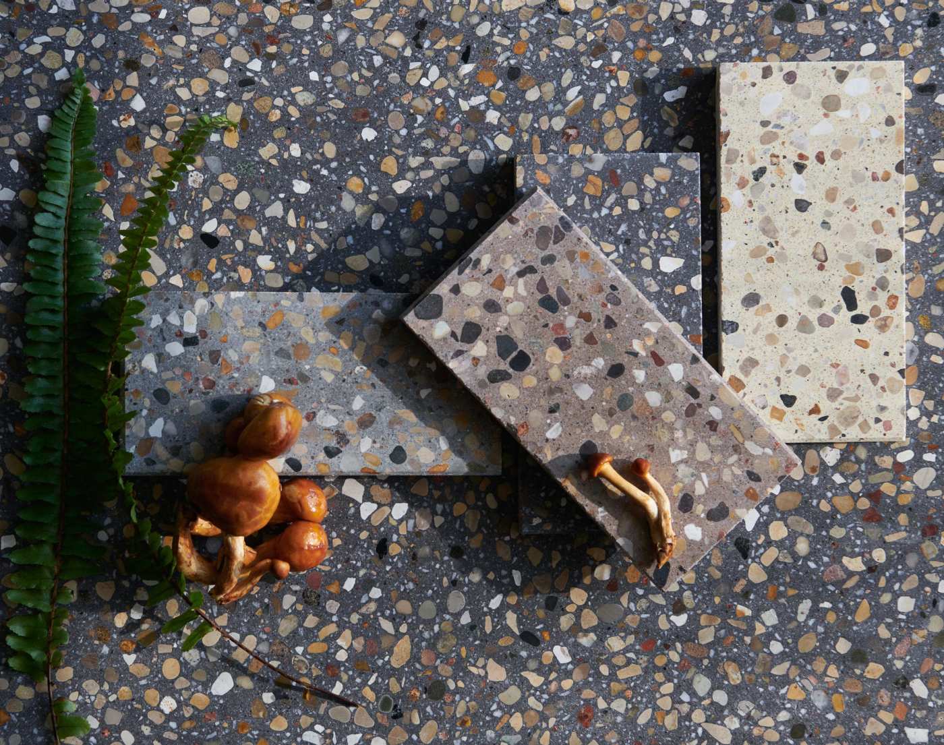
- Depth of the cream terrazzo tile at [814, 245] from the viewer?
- Approximately 699 millimeters.
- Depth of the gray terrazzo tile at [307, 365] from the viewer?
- Approximately 693 millimeters.
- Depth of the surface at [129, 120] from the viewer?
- Approximately 703 millimeters.
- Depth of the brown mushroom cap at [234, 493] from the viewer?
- Approximately 653 millimeters.
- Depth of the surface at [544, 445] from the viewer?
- Approximately 681 millimeters.
